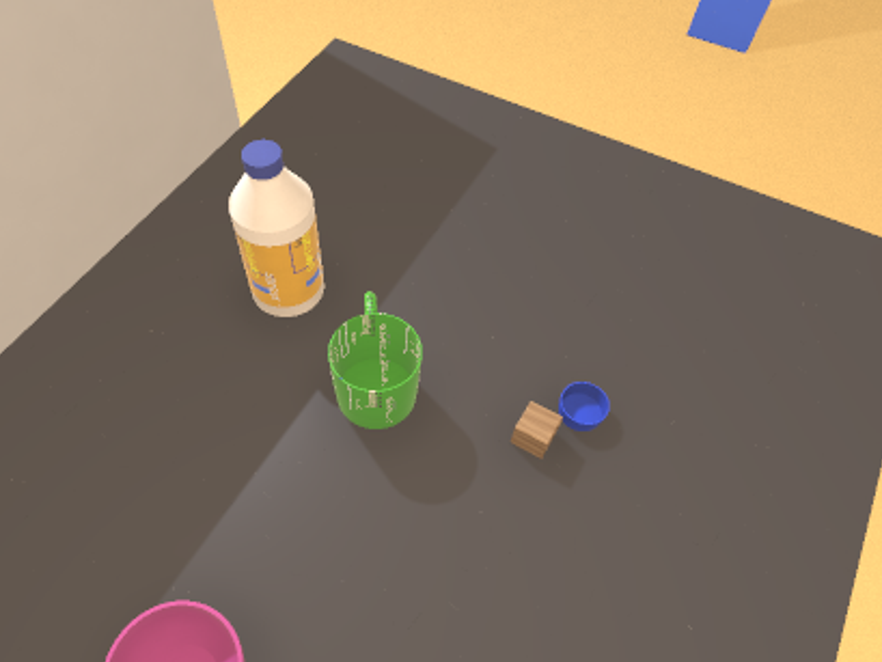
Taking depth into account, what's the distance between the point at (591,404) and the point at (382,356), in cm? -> 18.4
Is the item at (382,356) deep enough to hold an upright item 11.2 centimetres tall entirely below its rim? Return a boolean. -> False
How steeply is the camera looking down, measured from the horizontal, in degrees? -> 55
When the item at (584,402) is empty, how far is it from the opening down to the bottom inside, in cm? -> 1.5
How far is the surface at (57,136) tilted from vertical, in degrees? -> 0
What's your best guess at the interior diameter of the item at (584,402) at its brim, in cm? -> 3.8
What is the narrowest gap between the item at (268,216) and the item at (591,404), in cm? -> 23.7
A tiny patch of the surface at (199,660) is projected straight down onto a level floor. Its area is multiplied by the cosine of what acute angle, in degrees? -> 2
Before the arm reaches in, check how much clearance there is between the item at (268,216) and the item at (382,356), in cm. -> 5.2
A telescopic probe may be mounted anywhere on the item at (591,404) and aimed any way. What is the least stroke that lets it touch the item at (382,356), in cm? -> 11.9
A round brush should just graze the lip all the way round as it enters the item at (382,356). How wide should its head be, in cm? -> 7.1
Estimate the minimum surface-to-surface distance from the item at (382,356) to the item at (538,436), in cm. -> 8.5
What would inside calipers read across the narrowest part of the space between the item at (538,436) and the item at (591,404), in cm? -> 0.9
